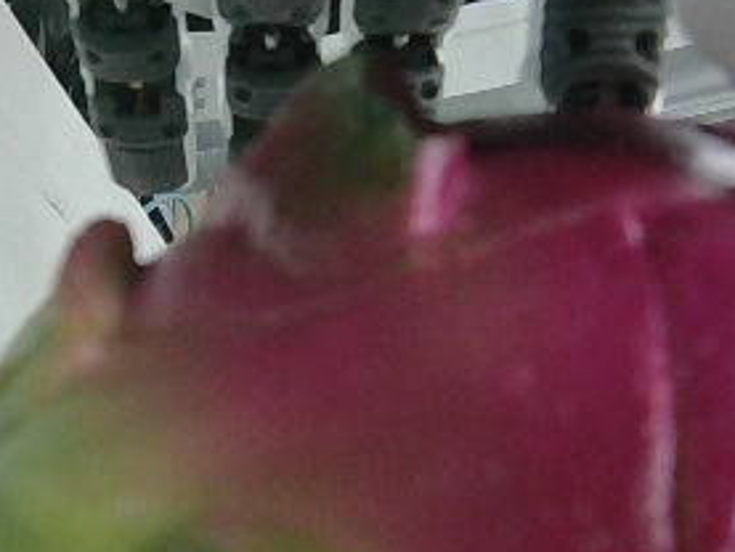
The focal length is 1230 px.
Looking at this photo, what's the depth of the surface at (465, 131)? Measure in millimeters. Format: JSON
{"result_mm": 107}
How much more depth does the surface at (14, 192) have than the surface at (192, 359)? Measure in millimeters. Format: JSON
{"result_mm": 707}
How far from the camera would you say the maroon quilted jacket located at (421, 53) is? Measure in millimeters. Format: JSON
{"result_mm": null}
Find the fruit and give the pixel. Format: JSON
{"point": [566, 548]}
